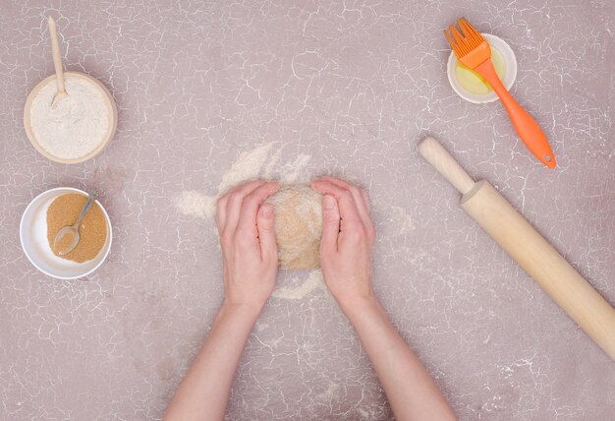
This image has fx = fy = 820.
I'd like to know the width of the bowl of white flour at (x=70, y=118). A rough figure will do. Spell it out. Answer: four inches
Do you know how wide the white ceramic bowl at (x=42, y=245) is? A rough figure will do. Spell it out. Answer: four inches
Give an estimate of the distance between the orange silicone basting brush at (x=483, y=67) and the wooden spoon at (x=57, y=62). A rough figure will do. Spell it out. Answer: nineteen inches
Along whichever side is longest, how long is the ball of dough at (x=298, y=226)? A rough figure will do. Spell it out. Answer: four inches
